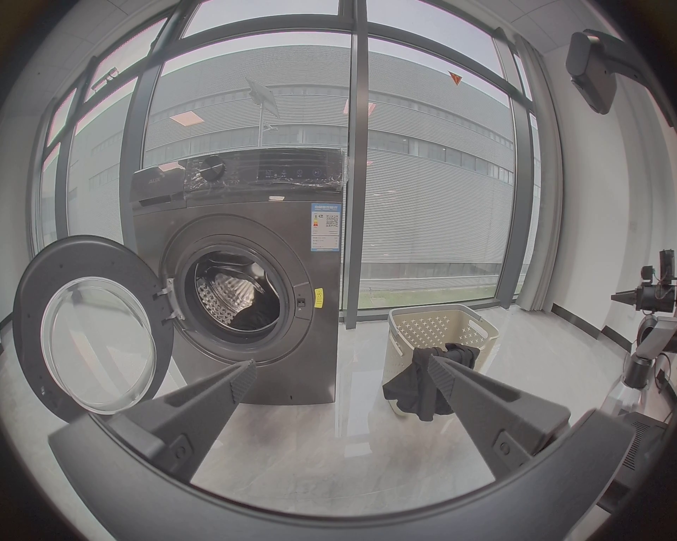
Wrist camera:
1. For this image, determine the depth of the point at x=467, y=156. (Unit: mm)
1003 mm, roughly.
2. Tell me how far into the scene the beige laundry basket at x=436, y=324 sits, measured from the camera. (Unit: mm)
It's roughly 712 mm from the lens.
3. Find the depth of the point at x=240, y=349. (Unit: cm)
Its depth is about 48.6 cm.
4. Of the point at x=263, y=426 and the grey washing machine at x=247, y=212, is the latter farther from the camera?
No
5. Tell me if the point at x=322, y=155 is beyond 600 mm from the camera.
No
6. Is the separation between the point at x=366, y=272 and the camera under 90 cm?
No
